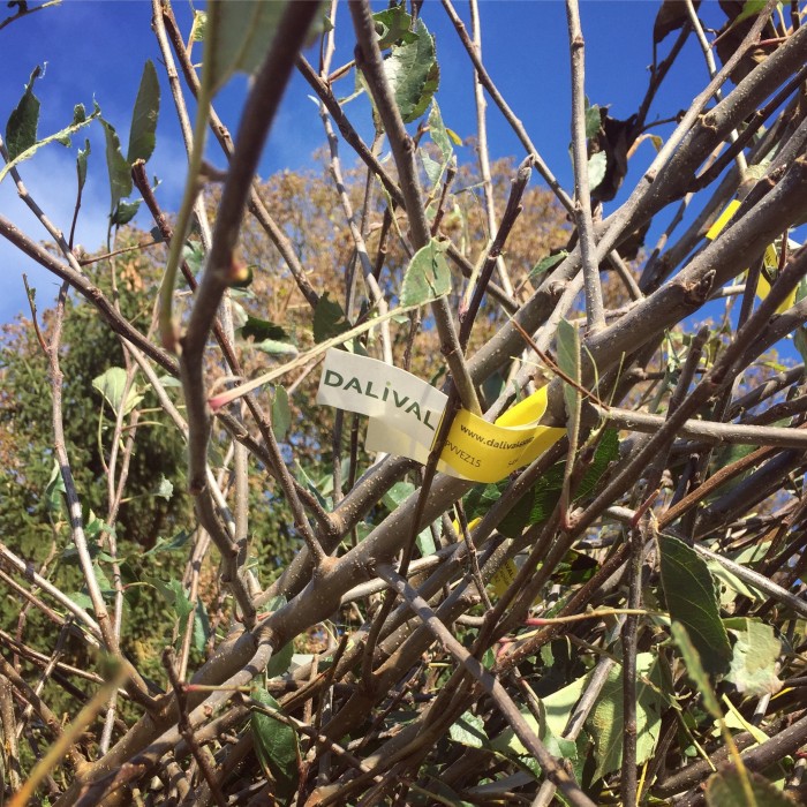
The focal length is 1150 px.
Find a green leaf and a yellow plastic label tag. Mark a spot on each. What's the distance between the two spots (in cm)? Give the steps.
Green leaf: at (694, 603), depth ≈ 52.1 cm
Yellow plastic label tag: at (421, 419), depth ≈ 54.6 cm
Offset across the image ≈ 14.9 cm
Depth offset = 54.6 − 52.1 = 2.5 cm
Distance = √(offset across the image² + depth offset²) = √(14.9² + 2.5²) = 15.1 cm
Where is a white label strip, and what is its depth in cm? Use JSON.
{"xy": [383, 400], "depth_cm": 54.3}
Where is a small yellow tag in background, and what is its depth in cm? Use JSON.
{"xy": [767, 258], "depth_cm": 66.6}
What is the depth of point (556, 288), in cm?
62.8
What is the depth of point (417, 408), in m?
0.544
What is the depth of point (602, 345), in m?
0.523
